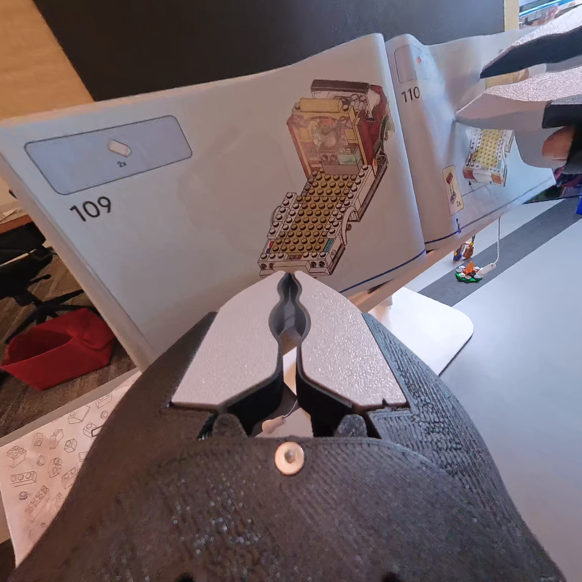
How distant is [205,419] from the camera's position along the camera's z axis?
0.198 feet

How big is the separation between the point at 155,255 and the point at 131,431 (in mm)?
72

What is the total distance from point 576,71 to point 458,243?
9.9 centimetres

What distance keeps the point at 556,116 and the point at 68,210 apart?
0.777 feet

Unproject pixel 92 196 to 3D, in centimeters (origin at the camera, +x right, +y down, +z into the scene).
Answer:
(-7.5, -3.6, 9.3)

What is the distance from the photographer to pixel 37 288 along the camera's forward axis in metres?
2.642

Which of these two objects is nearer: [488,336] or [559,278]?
[488,336]

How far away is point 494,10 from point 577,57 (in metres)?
0.062

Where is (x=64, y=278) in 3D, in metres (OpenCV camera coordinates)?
(-2.485, -0.141, 2.681)

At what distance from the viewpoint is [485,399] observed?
241mm

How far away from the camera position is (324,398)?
6.8 centimetres

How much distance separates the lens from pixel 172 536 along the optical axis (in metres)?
0.040

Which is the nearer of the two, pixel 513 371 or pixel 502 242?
pixel 513 371

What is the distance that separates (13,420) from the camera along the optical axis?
1358 millimetres

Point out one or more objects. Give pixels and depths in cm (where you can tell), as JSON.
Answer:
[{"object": "open building-instruction booklet", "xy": [195, 204], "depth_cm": 10.8}, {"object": "white cable", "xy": [497, 242]}, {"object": "thin blue cord", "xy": [387, 271]}, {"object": "red bin", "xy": [56, 349], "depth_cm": 130.2}, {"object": "printed paper sheet", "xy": [47, 456], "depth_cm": 22.4}, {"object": "minifigure", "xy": [460, 250]}]

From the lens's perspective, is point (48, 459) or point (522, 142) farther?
point (48, 459)

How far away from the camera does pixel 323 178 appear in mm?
132

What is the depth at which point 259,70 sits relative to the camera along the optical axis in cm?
11.5
